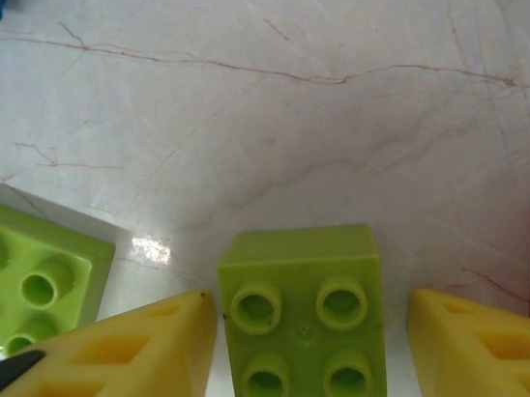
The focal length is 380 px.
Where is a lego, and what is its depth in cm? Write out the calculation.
Position in the image: (301, 310)
Opposite edges: (224, 318), (383, 310)
Apparent size = sqrt((383 - 224)^2 + (318 - 310)^2) = 159 px
True size ≈ 3.2 cm
Distance = focal length * true size / apparent size = 380 * 3.2 / 159 = 7.6 cm
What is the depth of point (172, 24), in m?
0.084
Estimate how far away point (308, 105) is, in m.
0.086
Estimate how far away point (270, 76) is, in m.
0.085
